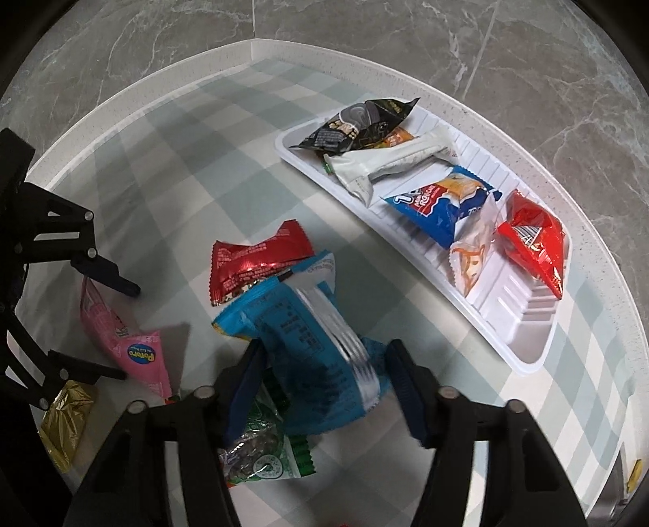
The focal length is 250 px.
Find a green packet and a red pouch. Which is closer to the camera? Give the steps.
Green packet: pixel (262, 454), depth: about 10.5 cm
Red pouch: pixel (237, 266), depth: about 14.5 cm
Depths: 10.5 < 14.5
Closer to the camera: green packet
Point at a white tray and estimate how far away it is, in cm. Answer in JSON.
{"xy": [512, 308], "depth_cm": 16.1}
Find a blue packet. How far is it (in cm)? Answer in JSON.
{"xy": [436, 205], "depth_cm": 15.4}
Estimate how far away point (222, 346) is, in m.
0.139
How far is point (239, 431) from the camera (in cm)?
7.1
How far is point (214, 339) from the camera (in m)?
0.141
